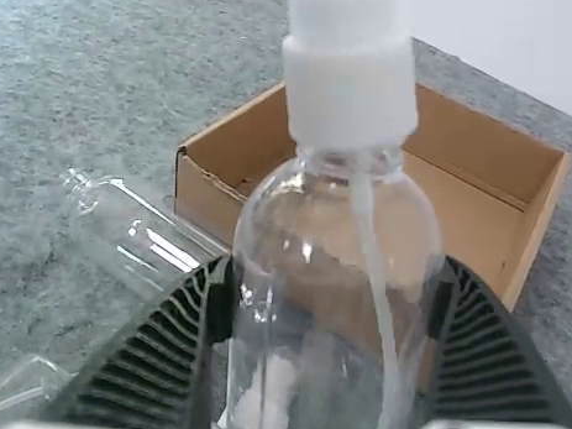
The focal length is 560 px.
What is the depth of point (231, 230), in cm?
25.0
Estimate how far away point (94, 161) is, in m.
0.306
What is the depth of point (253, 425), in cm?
11.9
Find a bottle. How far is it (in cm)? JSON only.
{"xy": [147, 246], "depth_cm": 25.2}
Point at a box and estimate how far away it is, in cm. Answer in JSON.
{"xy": [491, 179], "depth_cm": 34.5}
